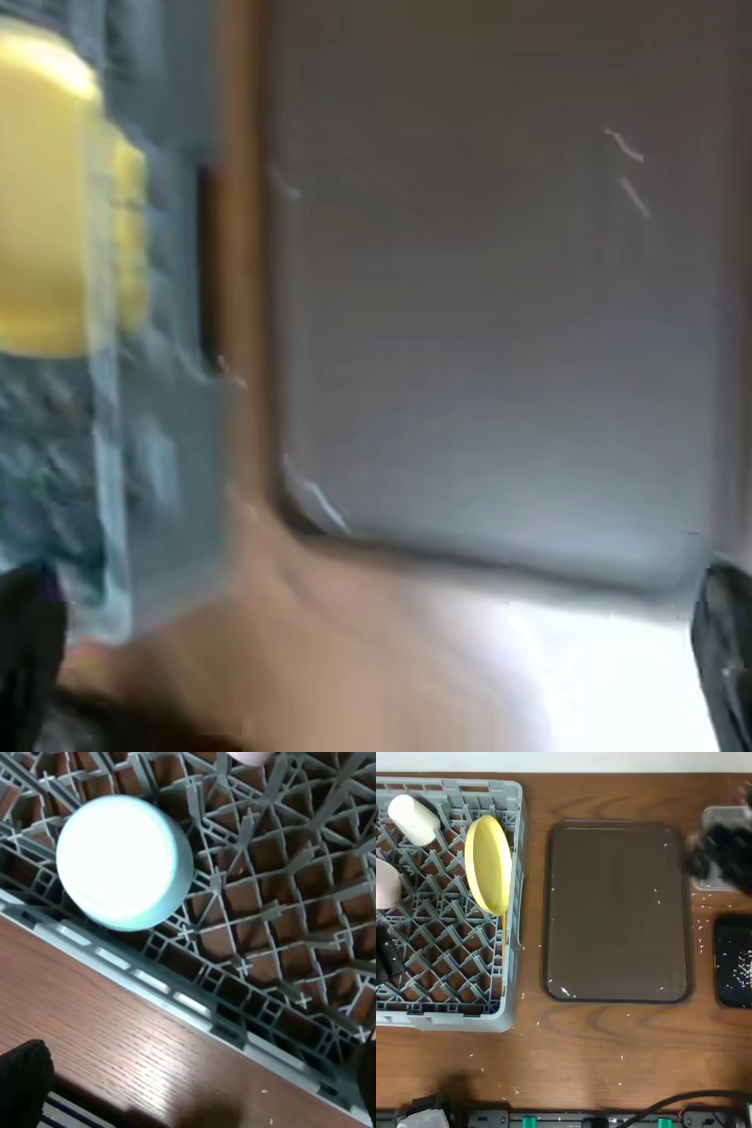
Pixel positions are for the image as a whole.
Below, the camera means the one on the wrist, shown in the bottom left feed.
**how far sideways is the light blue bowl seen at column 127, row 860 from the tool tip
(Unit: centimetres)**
Best guess: 5.8 centimetres left.

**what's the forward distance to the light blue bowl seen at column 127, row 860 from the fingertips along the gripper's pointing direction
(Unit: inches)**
Around 7.7 inches to go.

